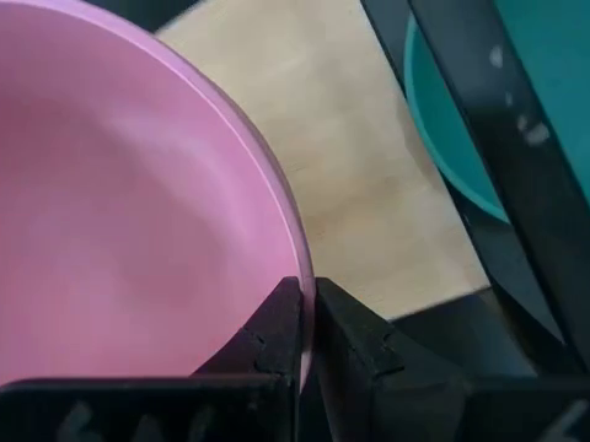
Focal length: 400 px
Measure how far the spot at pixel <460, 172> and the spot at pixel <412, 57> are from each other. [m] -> 0.055
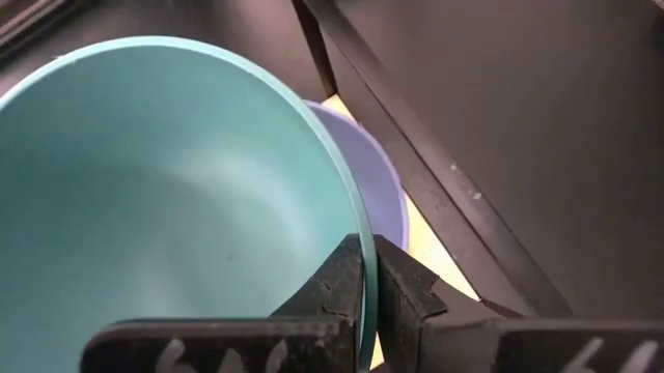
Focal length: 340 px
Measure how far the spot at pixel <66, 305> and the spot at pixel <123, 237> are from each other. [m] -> 0.032
